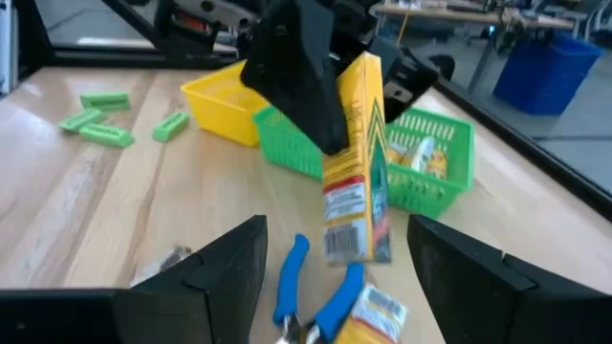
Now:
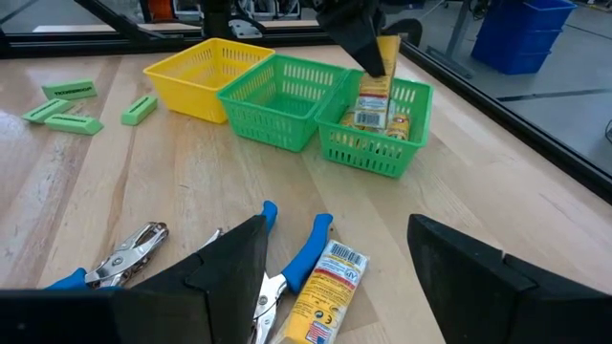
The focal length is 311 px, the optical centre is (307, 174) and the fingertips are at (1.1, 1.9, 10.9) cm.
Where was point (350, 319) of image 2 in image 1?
out of view
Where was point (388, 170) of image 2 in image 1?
[427, 210]
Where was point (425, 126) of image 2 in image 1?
[469, 168]
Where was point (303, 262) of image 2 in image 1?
[338, 307]
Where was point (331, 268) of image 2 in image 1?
[368, 317]
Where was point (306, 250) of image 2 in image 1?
[341, 294]
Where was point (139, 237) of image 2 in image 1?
[163, 261]
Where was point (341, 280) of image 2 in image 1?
[380, 332]
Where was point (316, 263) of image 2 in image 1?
[352, 309]
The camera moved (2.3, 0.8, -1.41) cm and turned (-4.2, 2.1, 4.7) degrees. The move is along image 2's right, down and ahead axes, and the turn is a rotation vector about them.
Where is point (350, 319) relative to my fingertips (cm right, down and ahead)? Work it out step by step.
Same point in image 1: out of view, so can't triangulate
Depth ≈ 22.1 cm
Right of the camera = (x - centre x) · depth / focal length = (350 - 307) · 22.1 / 311 = 3.1 cm
Down from the camera = (y - centre y) · depth / focal length = (319 - 174) · 22.1 / 311 = 10.3 cm
From the fingertips = (right, down, depth) - fingertips = (3.1, 10.3, 22.1) - (1.1, 1.9, 10.9) = (2.0, 8.4, 11.2) cm
Is that point where the fingertips would close? no
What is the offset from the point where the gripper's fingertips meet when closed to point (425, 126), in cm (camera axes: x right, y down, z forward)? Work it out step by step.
Same point in image 1: (469, 168)
Lens distortion: small
With the camera's turn undone = (469, 168) rotated by (4.2, -2.1, -4.7) degrees = (454, 133)
Shift in x = 454 - 425 = 29 px
Pixels from centre = 454 - 307 = 147 px
Depth = (focal length · move right - pixels from centre · move ahead) / shift = (311 · 2.3 - 147 · (-1.41)) / 29 = (715.3 - (-207.27)) / 29 = 922.57 / 29 = 31.8 cm
Right of the camera = (x - centre x) · depth / focal length = (425 - 307) · 31.8 / 311 = 12.1 cm
Down from the camera = (y - centre y) · depth / focal length = (126 - 174) · 31.8 / 311 = -4.9 cm
From the fingertips = (right, down, depth) - fingertips = (12.1, -4.9, 31.8) - (1.1, 1.9, 10.9) = (11.0, -6.8, 20.9) cm
Is that point where the fingertips would close? no
